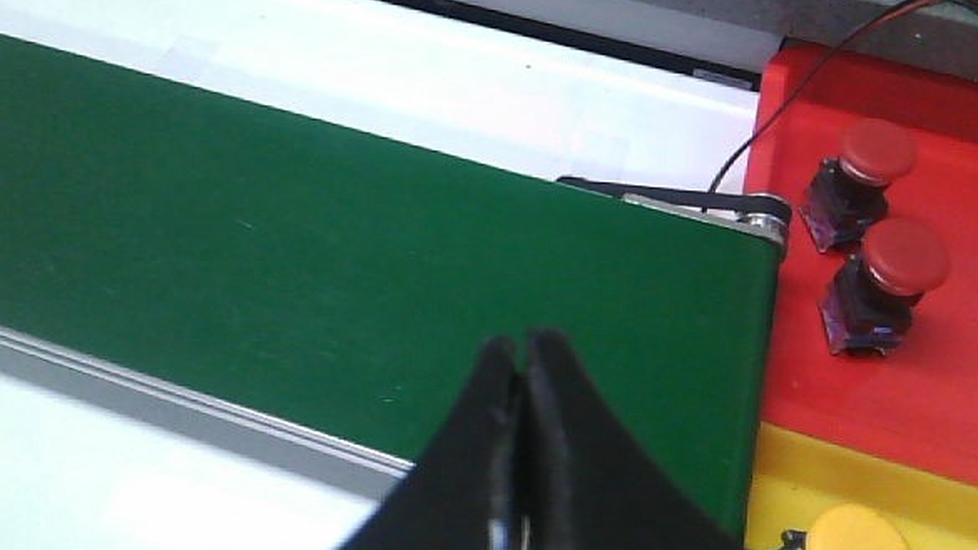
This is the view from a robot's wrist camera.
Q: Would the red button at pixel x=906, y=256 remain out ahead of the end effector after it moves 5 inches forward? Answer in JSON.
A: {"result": true}
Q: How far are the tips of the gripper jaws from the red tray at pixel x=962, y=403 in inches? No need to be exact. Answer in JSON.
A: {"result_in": 15}
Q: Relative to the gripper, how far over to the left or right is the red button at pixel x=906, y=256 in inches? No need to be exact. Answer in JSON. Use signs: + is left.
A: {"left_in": -7}
